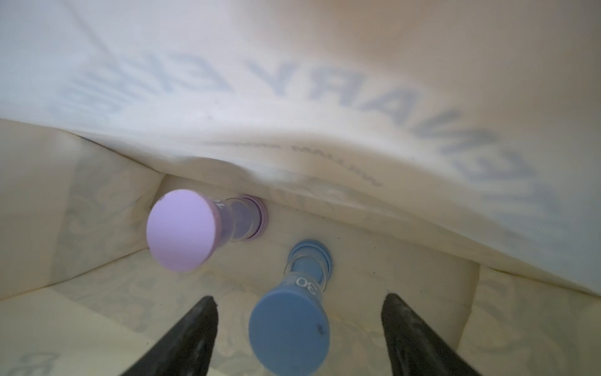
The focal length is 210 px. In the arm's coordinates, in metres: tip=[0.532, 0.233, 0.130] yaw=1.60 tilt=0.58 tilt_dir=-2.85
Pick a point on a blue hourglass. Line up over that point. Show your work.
Blue hourglass: at (290, 328)
Spot straight below the gripper: (306, 291)
Error right in the picture ≈ -0.007 m
Error up in the picture ≈ -0.017 m
Picture right, in the arm's axes = (cos(yaw), sin(yaw)) = (cos(1.60), sin(1.60)) = (-0.029, 1.000)
Picture up, in the arm's axes = (-sin(yaw), cos(yaw)) = (-1.000, -0.029)
Move = error right × picture right + error up × picture up = -0.007 × (-0.029, 1.000) + (-0.017) × (-1.000, -0.029) = (0.017, -0.007) m
New position = tip + move = (0.532, 0.233) + (0.017, -0.007) = (0.549, 0.226) m
Distance to move = √(0.017² + (-0.007)²) = 0.018 m
Lined up already (within 0.02 m)? 0.018 < 0.02, so yes
